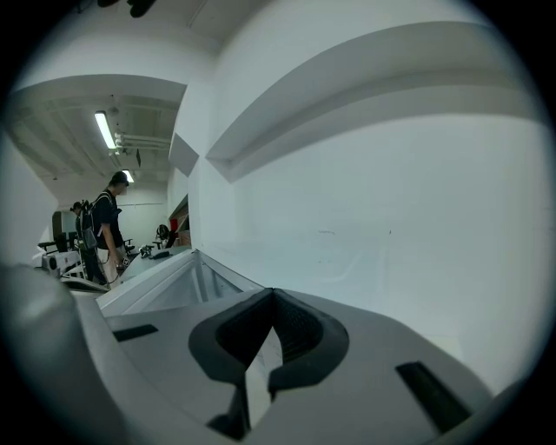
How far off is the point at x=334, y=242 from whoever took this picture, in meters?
Around 0.37 m.

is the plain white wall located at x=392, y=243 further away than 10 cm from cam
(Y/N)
Y.

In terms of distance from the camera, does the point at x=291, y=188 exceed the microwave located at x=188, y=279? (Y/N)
Y.

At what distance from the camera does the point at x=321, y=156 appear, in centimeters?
Around 37 cm.

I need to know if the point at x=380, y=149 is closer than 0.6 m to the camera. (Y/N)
Y.

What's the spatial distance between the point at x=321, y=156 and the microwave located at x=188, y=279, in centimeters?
Around 56 cm.

